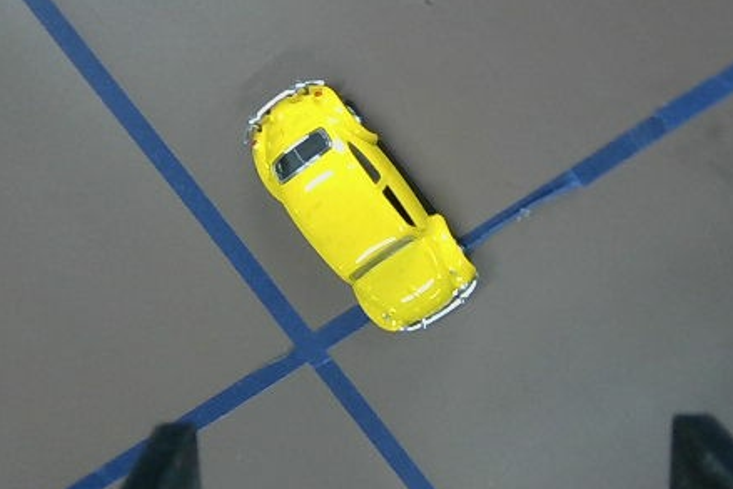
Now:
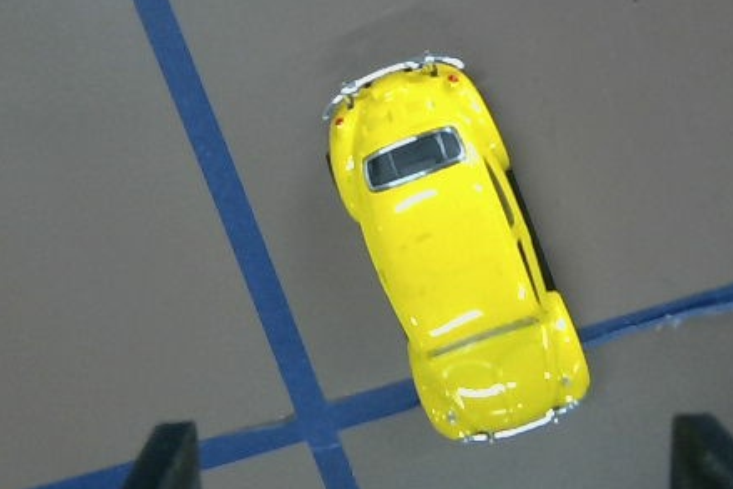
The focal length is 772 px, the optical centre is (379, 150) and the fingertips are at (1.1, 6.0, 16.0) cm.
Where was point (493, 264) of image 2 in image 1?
[369, 209]
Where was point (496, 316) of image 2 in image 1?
[386, 242]
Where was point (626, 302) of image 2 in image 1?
[492, 208]
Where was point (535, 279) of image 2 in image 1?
[409, 210]
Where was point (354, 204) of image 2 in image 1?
[277, 194]
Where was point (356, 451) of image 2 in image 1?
[343, 359]
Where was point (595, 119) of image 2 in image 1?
[428, 91]
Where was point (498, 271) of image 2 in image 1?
[373, 212]
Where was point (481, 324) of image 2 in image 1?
[379, 250]
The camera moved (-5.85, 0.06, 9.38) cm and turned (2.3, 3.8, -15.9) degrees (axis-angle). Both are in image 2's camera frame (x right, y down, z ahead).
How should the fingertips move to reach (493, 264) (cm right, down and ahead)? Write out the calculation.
Match in image 1: (369, 209)
Lens distortion: small
With the camera's turn undone = (369, 209) rotated by (-2.3, -3.8, 15.9) degrees = (298, 228)
Disparity in x = 298 − 493 = -195 px
Pixels from centre = 298 − 379 = -81 px
Depth = (focal length × move right − pixels from centre × move ahead) / disparity = (772 × (-5.85) − (-81) × 9.38) / (-195) = (-4516.2 − (-759.78)) / (-195) = -3756.42 / (-195) = 19.3 cm
Right of the camera = (x − centre x) × depth / focal length = (493 − 379) × 19.3 / 772 = 2.9 cm
Down from the camera = (y − centre y) × depth / focal length = (264 − 150) × 19.3 / 772 = 2.9 cm
From the fingertips = (right, down, depth) − fingertips = (2.9, 2.9, 19.3) − (1.1, 6.0, 16.0) = (1.8, -3.1, 3.3) cm
Between the fingers? no
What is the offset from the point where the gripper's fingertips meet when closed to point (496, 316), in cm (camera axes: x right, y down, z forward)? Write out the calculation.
Match in image 1: (386, 242)
Lens distortion: small
With the camera's turn undone = (386, 242) rotated by (-2.3, -3.8, 15.9) degrees = (305, 265)
Disparity in x = 305 − 496 = -191 px
Pixels from centre = 305 − 379 = -74 px
Depth = (focal length × move right − pixels from centre × move ahead) / disparity = (772 × (-5.85) − (-74) × 9.38) / (-191) = (-4516.2 − (-694.12)) / (-191) = -3822.08 / (-191) = 20.0 cm
Right of the camera = (x − centre x) × depth / focal length = (496 − 379) × 20.0 / 772 = 3.0 cm
Down from the camera = (y − centre y) × depth / focal length = (316 − 150) × 20.0 / 772 = 4.3 cm
From the fingertips = (right, down, depth) − fingertips = (3.0, 4.3, 20.0) − (1.1, 6.0, 16.0) = (1.9, -1.7, 4.0) cm
Between the fingers? no
